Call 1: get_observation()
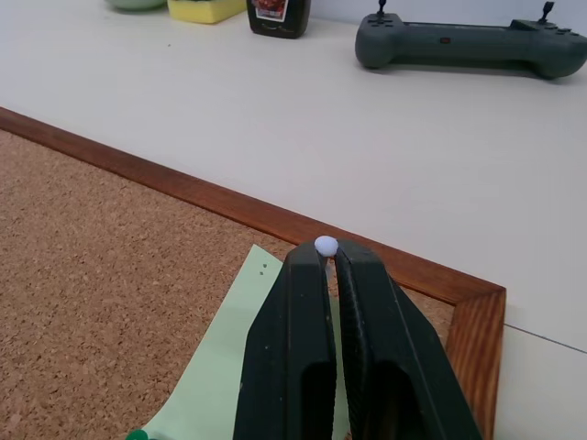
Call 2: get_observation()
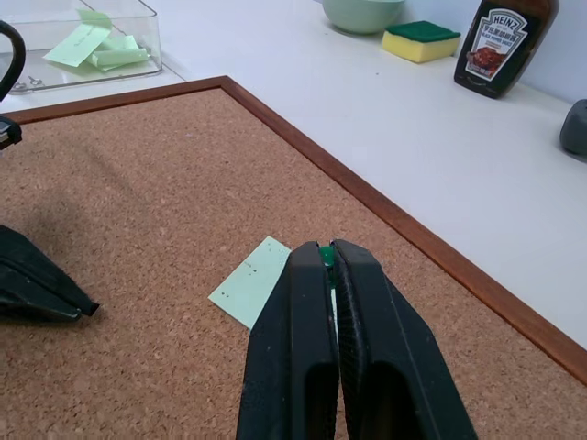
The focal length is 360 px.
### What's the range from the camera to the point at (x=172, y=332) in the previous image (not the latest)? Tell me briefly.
Maybe 5.3 in.

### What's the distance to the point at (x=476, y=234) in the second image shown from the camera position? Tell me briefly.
About 9.5 in.

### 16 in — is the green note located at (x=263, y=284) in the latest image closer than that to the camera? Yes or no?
Yes

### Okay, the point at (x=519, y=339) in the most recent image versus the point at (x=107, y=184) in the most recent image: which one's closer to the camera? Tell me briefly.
The point at (x=519, y=339) in the most recent image sits closer.

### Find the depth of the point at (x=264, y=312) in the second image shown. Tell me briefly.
I'd estimate 2.8 in.

